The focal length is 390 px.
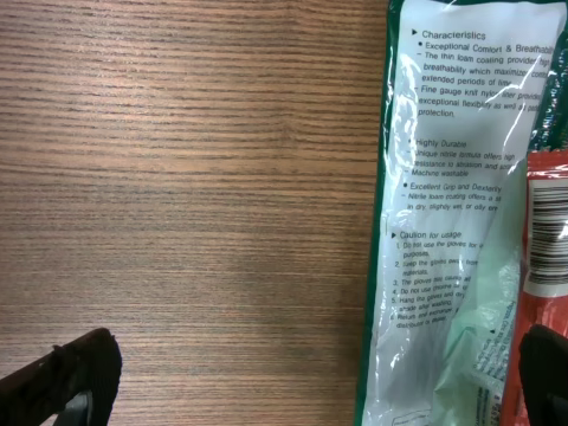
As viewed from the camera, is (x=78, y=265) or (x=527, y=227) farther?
(x=78, y=265)

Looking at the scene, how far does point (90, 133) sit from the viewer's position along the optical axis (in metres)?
0.147

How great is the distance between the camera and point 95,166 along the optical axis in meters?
0.150

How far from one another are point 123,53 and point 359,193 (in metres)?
0.098

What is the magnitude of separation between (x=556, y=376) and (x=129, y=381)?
0.165 meters

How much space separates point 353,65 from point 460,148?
1.89 inches

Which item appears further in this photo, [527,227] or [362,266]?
[362,266]

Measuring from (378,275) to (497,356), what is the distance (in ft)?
0.165

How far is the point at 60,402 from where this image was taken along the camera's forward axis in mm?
74

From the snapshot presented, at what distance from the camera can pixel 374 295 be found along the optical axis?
0.142 metres

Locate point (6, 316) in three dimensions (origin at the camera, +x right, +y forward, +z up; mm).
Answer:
(-114, 168, -43)

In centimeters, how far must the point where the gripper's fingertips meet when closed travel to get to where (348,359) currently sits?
8.0

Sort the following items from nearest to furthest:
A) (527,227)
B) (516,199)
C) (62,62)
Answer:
(527,227)
(516,199)
(62,62)

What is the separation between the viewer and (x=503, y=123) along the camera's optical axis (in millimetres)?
124

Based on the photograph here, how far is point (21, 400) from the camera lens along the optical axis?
0.220ft

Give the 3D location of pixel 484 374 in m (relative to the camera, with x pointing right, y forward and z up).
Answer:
(0.073, 0.133, -0.059)

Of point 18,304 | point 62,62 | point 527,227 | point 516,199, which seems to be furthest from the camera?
point 18,304

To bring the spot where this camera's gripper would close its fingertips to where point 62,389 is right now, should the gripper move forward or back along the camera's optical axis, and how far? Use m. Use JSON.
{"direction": "back", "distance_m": 0.021}

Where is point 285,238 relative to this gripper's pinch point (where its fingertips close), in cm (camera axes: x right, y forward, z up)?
(-0.7, 5.8, 2.4)

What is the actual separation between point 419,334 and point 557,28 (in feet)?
0.380

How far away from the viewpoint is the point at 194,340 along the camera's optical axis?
0.167 m

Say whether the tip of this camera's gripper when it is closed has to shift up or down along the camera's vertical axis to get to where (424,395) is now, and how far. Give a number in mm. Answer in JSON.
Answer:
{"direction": "down", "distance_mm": 40}

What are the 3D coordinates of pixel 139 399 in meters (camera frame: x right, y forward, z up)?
(-0.064, 0.176, -0.083)

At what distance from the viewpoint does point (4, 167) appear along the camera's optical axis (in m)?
0.152

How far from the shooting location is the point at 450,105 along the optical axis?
0.123 metres

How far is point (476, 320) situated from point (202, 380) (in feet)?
0.385

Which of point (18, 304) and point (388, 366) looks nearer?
point (388, 366)
